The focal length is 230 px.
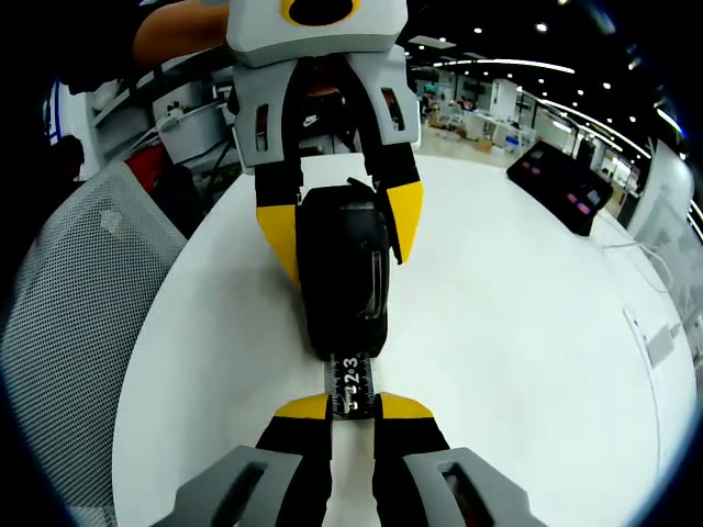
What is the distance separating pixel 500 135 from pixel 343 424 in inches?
182.81

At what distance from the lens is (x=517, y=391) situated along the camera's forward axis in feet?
0.386

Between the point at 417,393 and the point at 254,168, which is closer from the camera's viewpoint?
the point at 254,168

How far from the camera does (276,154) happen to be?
10.1 centimetres

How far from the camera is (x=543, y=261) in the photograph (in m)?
0.203

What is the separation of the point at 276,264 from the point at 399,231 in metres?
0.130

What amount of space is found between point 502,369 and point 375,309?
0.348ft

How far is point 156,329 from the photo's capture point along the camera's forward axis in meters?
0.153

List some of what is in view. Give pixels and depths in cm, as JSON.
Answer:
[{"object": "short exposed blade", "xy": [352, 382], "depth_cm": 12.3}, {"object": "black tape measure", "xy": [343, 265], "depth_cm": 10.6}]

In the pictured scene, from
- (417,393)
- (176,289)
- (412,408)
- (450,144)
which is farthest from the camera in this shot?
(450,144)

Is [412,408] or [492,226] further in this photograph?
[492,226]

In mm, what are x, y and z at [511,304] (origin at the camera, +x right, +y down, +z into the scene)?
(136, 21, 167)

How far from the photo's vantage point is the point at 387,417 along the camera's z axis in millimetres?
77

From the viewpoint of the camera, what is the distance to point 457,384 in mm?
127

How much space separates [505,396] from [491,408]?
0.015 metres

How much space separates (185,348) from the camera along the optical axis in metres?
0.144

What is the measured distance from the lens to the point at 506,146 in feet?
9.830

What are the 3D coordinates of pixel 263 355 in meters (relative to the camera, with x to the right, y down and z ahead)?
(-0.062, 0.051, 0.146)
